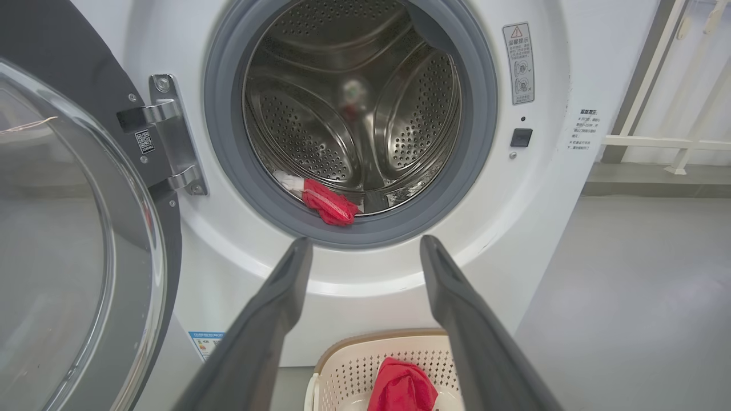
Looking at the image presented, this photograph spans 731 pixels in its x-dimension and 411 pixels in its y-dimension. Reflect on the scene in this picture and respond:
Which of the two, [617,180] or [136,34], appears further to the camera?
[617,180]

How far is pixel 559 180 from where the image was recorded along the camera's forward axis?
332 mm

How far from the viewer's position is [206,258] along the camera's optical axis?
14.72 inches

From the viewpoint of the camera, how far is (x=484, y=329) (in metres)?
0.07

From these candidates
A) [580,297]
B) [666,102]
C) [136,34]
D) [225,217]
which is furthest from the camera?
[666,102]

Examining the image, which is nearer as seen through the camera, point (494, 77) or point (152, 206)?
point (152, 206)

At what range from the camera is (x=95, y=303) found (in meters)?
0.22

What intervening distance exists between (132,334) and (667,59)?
5.769 feet

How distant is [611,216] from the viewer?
1005 mm

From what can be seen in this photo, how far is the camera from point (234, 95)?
11.85 inches

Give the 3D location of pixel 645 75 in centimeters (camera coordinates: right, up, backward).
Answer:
(113.9, 50.7, -106.7)

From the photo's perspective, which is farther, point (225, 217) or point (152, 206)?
point (225, 217)

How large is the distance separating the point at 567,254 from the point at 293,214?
84.7 cm

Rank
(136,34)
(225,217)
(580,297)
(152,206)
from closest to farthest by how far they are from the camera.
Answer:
(152,206) < (136,34) < (225,217) < (580,297)

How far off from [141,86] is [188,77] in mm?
49

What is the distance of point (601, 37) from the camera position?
0.26 metres

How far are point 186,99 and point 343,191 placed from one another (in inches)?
9.89

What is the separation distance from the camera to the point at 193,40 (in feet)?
0.87

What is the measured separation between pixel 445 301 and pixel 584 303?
819 mm

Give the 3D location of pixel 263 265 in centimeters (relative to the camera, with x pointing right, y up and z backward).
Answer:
(-14.5, -9.6, -39.9)

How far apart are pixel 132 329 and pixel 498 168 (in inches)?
15.35

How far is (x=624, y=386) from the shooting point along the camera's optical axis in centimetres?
49.2

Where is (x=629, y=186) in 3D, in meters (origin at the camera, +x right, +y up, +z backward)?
(1.133, 0.056, -1.151)
